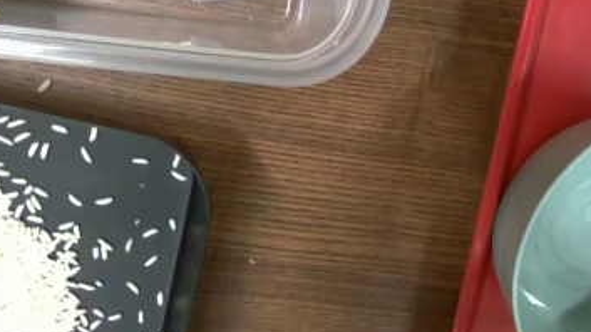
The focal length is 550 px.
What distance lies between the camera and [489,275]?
0.237 m

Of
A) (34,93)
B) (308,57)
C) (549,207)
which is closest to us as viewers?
(308,57)

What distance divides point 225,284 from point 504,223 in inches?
4.57

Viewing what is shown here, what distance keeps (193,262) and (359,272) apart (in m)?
0.070

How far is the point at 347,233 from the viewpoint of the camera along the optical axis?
0.229 m

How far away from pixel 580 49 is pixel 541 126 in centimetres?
3.4

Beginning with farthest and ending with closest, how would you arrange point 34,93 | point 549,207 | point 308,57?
point 549,207 > point 34,93 > point 308,57

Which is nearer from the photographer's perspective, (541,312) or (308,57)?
(308,57)

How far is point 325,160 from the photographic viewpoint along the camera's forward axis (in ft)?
0.725

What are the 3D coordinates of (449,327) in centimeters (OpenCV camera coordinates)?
(7.0, 7.3, 24.4)

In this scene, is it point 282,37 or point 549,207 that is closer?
point 282,37

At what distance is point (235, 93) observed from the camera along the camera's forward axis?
21.2 centimetres

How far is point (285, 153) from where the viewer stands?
0.219 metres

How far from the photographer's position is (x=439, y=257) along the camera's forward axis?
23.5cm

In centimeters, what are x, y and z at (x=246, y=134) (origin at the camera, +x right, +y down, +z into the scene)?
(-1.9, -1.2, 21.6)

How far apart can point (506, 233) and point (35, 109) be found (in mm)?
183

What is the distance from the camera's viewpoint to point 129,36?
20.2 cm

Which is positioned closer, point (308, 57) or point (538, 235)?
point (308, 57)

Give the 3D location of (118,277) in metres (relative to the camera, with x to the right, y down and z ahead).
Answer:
(-0.073, 0.046, 0.222)

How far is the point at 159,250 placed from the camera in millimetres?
221

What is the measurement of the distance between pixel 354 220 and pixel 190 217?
68 mm

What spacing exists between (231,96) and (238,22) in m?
0.028

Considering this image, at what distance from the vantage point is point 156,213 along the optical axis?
217 mm
